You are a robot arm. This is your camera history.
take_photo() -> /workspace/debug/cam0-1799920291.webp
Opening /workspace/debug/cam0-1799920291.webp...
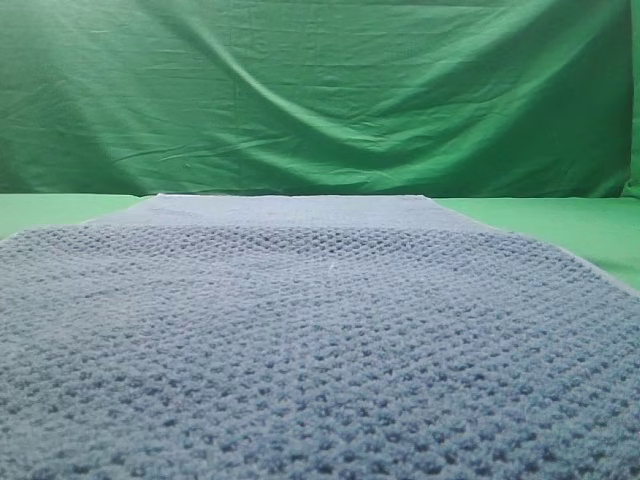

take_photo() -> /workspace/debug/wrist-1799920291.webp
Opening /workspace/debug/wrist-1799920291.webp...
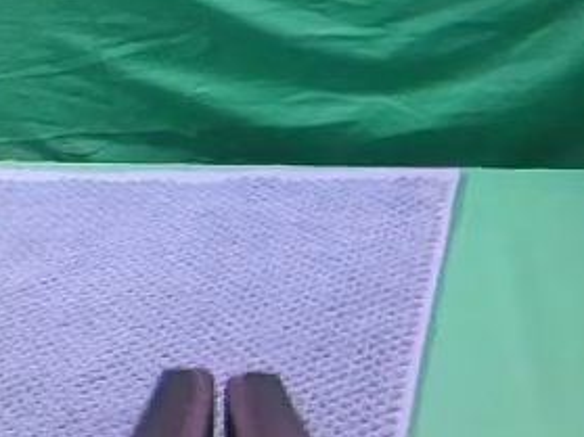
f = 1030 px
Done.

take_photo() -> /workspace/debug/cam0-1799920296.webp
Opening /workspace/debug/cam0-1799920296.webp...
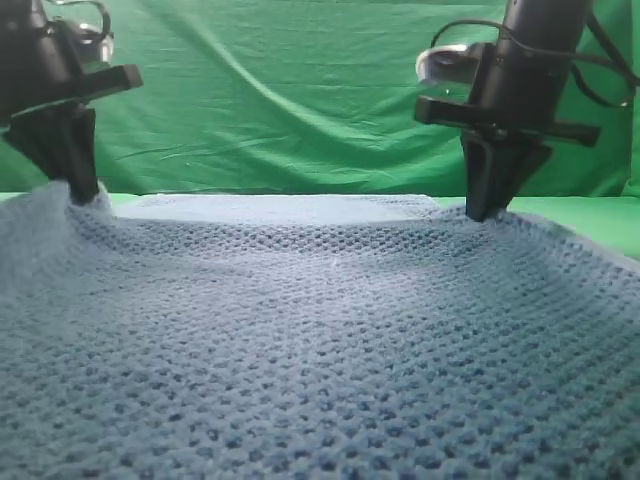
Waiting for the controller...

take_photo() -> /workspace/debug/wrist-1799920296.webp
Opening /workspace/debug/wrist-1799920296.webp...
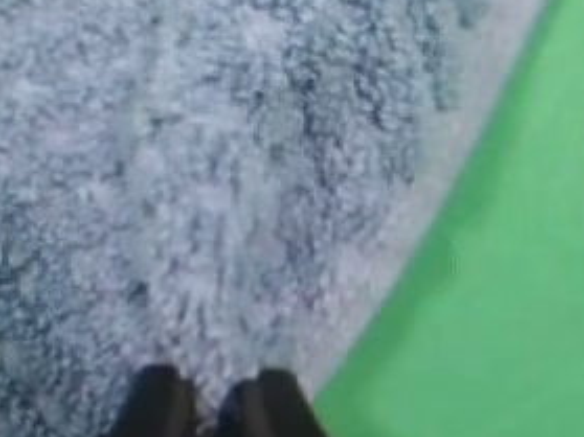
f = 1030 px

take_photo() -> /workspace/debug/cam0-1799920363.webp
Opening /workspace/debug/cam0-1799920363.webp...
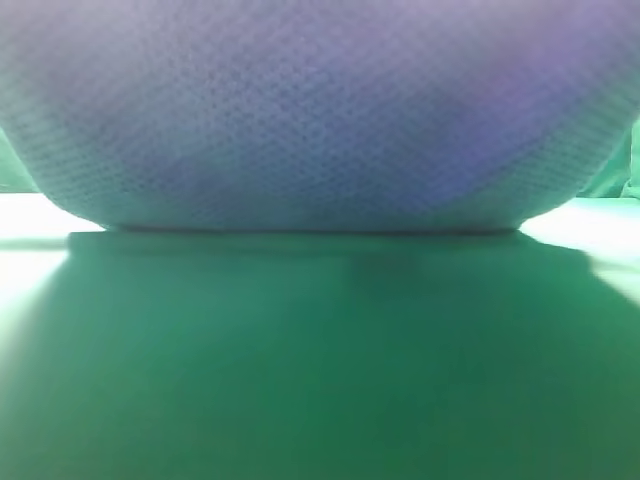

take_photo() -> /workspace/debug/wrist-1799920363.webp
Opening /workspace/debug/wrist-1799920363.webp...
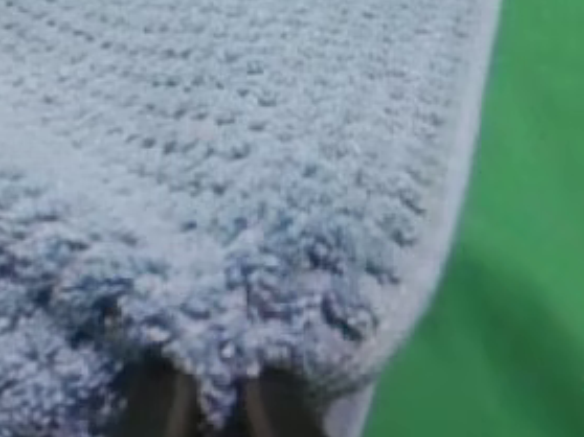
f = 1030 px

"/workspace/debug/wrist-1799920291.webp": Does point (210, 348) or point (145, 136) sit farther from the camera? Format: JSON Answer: {"estimate": "point (145, 136)"}
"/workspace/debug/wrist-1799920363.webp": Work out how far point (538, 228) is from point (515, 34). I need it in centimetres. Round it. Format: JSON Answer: {"estimate_cm": 7}
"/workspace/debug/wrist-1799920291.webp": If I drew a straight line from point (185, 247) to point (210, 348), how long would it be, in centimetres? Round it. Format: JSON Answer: {"estimate_cm": 12}
